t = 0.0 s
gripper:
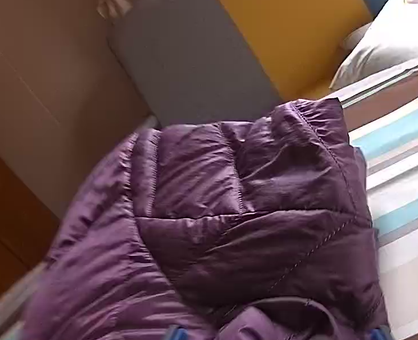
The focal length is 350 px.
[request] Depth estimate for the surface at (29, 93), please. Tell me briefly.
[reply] The camera is 1.49 metres from the surface at (29, 93).
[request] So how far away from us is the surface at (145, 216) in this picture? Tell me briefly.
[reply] Approximately 0.19 metres.
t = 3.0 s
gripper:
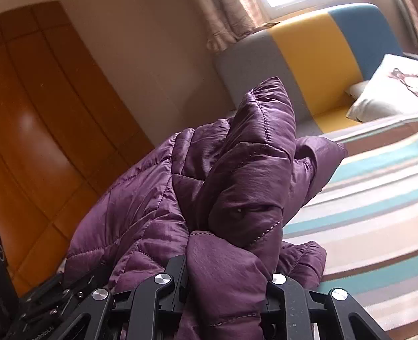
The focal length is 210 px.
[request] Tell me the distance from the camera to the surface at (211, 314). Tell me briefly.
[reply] Its depth is about 0.06 metres.
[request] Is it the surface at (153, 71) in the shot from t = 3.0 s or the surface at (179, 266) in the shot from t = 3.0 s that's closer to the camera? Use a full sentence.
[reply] I'd say the surface at (179, 266) in the shot from t = 3.0 s.
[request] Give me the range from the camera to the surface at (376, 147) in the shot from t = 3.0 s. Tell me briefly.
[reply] Roughly 0.28 metres.
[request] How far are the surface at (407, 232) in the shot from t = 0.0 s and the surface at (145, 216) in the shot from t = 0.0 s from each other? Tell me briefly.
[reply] I get 0.15 metres.
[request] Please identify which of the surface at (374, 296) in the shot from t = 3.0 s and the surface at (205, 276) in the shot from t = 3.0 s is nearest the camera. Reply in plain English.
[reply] Going with the surface at (205, 276) in the shot from t = 3.0 s.
